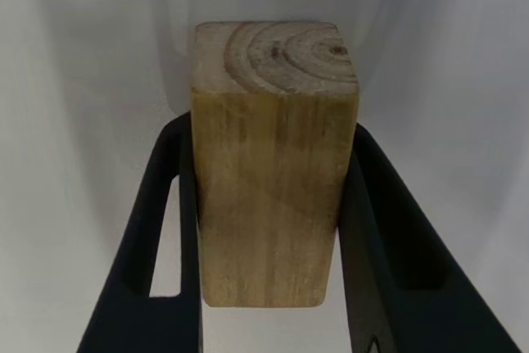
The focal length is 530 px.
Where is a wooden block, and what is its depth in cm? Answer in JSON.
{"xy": [273, 75], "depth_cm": 9.0}
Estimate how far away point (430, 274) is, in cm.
8.1
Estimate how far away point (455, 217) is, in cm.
14.9
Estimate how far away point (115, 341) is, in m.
0.068
